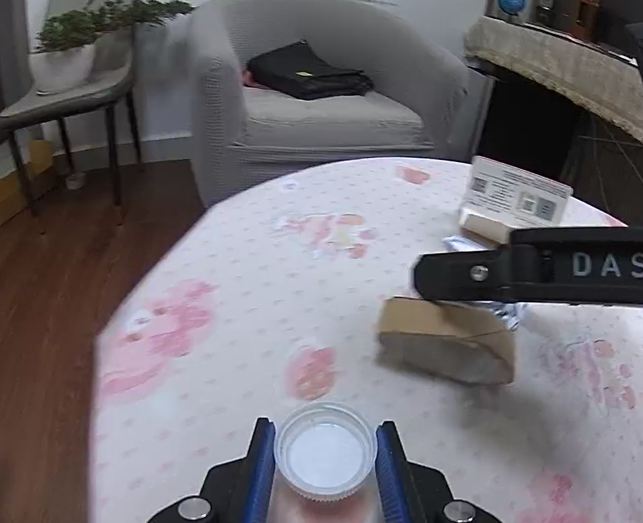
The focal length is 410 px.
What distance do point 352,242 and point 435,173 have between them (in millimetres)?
149

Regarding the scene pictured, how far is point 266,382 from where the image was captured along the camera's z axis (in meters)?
0.16

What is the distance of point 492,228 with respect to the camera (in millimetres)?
262

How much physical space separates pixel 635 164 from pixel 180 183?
165.8 cm

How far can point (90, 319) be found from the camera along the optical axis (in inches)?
34.19

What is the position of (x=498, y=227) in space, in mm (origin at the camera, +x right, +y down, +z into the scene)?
(119, -26, 260)

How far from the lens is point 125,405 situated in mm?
146

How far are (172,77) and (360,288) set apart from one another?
149.8 centimetres

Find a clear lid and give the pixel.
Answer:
[326,461]

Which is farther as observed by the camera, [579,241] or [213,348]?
[213,348]

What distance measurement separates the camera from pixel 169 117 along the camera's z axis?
1483 millimetres

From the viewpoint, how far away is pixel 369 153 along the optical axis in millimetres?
1048

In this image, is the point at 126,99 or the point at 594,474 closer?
the point at 594,474

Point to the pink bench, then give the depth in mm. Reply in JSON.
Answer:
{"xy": [208, 367], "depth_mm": 166}

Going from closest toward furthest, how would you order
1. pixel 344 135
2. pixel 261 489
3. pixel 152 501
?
pixel 261 489
pixel 152 501
pixel 344 135

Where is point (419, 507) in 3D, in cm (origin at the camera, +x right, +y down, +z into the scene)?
(2.1, 5.2, 7.5)

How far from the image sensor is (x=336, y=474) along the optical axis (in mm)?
111

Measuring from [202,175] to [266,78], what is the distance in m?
0.39

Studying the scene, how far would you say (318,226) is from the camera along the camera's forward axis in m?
0.26
